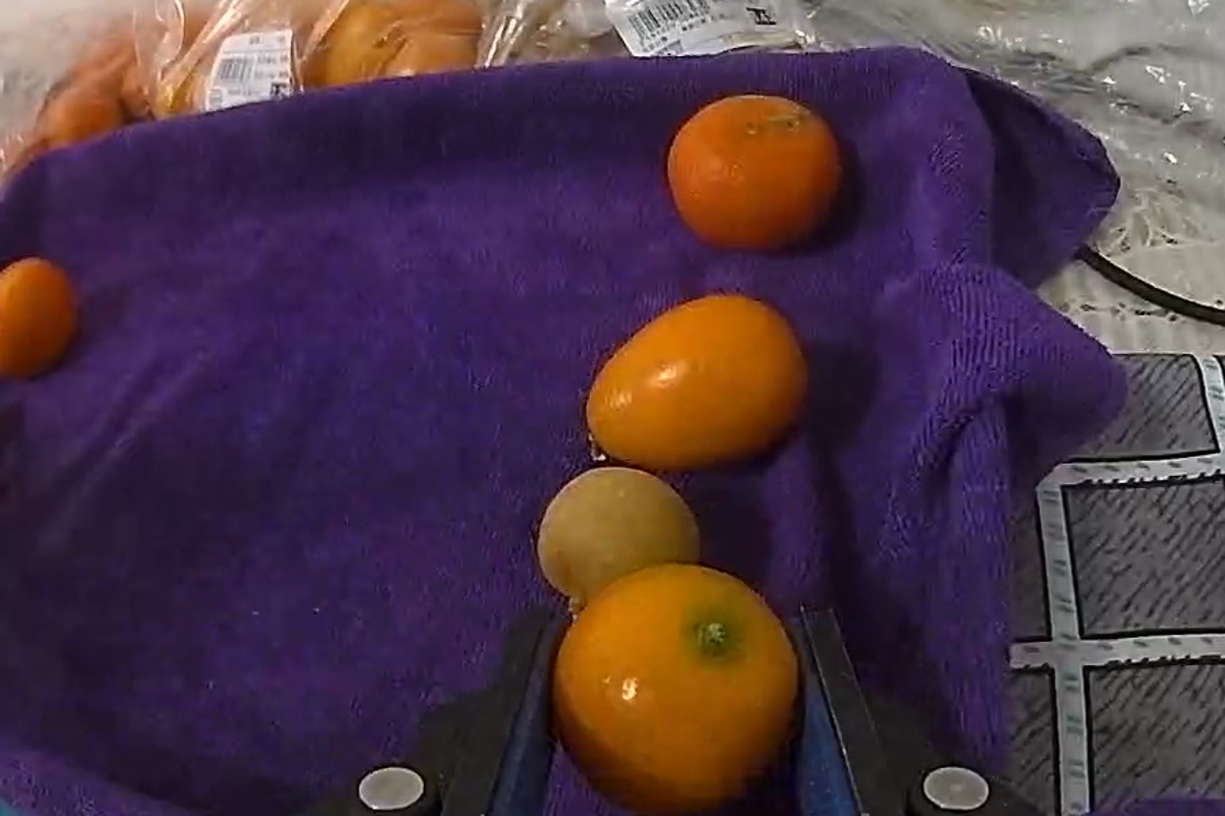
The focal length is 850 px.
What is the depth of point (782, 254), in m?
0.198
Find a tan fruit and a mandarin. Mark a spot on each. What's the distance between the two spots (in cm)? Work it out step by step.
Tan fruit: pixel (616, 535), depth: about 13.4 cm
Mandarin: pixel (753, 172), depth: about 18.6 cm
Offset in the image plane: about 7.9 cm
Depth offset = 18.6 - 13.4 = 5.2 cm
Total distance = sqrt(offset in the image plane^2 + depth offset^2) = sqrt(7.9^2 + 5.2^2) = 9.5 cm
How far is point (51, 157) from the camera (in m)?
0.252
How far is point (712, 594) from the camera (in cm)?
10.4
